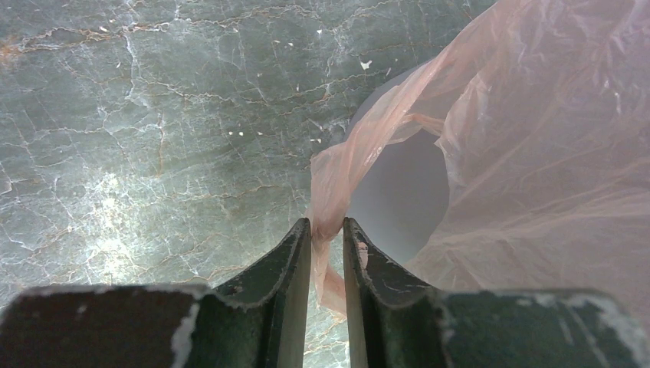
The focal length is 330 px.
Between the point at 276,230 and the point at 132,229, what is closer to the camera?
the point at 132,229

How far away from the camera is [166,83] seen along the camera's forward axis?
0.22 m

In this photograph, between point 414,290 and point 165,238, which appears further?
point 165,238

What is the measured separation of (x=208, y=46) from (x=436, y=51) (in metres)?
0.20

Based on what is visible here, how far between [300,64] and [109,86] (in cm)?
12.9

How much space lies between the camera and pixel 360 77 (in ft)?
0.90

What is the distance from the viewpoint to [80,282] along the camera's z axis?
20.8 cm

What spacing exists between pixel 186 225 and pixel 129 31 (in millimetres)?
130

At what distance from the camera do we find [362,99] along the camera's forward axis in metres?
0.28

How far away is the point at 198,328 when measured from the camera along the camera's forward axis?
34 millimetres

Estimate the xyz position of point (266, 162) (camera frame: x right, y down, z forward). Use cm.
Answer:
(-4.8, -1.7, 24.9)

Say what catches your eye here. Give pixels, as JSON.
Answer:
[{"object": "pink film", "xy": [536, 153]}]

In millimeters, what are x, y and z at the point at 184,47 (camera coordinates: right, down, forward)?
(-98, -92, 220)

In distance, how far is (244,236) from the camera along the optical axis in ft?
0.81

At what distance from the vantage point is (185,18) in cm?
21.9

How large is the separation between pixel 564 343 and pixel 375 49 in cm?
27.8

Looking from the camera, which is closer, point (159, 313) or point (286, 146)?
point (159, 313)

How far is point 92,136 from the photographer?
0.20 m
